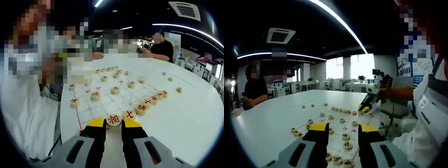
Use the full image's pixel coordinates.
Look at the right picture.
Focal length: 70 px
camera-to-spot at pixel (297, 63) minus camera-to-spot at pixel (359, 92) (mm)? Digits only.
4624
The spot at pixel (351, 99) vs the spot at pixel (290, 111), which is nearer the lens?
spot at pixel (290, 111)
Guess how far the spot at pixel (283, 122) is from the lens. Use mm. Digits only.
259
